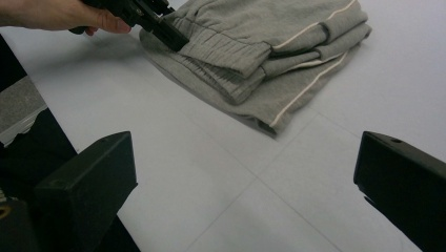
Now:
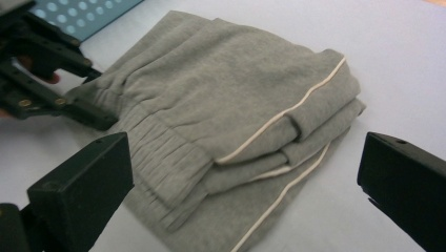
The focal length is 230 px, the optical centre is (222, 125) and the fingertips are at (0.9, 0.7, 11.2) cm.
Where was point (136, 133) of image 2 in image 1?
[208, 45]
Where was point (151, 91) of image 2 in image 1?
[216, 20]
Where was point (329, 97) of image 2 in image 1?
[348, 15]
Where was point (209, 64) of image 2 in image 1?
[255, 8]
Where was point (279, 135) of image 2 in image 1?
[314, 36]
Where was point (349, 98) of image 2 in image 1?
[361, 19]
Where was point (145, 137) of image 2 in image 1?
[215, 45]
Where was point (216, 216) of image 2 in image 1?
[269, 94]
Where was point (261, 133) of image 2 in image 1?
[303, 33]
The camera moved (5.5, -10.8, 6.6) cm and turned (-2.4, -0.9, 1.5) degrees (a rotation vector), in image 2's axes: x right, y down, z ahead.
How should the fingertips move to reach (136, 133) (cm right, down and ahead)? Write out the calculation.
Same point in image 1: (208, 45)
Lens distortion: small
Corrected for the turn = (208, 45) rotated by (2.4, 0.9, -1.5) degrees = (209, 34)
Shift in y = 34 - 133 = -99 px
Pixels from centre = 34 - 125 = -91 px
Depth = (focal length * move down - pixels from centre * move ahead) / shift = (230 * (-10.8) - (-91) * 6.6) / (-99) = (-2484 - (-600.6)) / (-99) = -1883.4 / (-99) = 19.0 cm
Right of the camera = (x - centre x) * depth / focal length = (136 - 222) * 19.0 / 230 = -7.1 cm
Down from the camera = (y - centre y) * depth / focal length = (133 - 125) * 19.0 / 230 = 0.7 cm
Offset = (right, down, depth) - fingertips = (-7.1, 0.7, 19.0) - (0.9, 0.7, 11.2) = (-8.0, 0.0, 7.8) cm
Would the fingertips close on that exact spot? no
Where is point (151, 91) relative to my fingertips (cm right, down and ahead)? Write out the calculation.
Same point in image 1: (216, 20)
Lens distortion: small
Corrected for the turn = (216, 20) rotated by (2.4, 0.9, -1.5) degrees = (217, 8)
Shift in y = 8 - 91 = -83 px
Pixels from centre = 8 - 125 = -117 px
Depth = (focal length * move down - pixels from centre * move ahead) / shift = (230 * (-10.8) - (-117) * 6.6) / (-83) = (-2484 - (-772.2)) / (-83) = -1711.8 / (-83) = 20.6 cm
Right of the camera = (x - centre x) * depth / focal length = (151 - 222) * 20.6 / 230 = -6.4 cm
Down from the camera = (y - centre y) * depth / focal length = (91 - 125) * 20.6 / 230 = -3.0 cm
Offset = (right, down, depth) - fingertips = (-6.4, -3.0, 20.6) - (0.9, 0.7, 11.2) = (-7.3, -3.7, 9.4) cm
Would the fingertips close on that exact spot? no
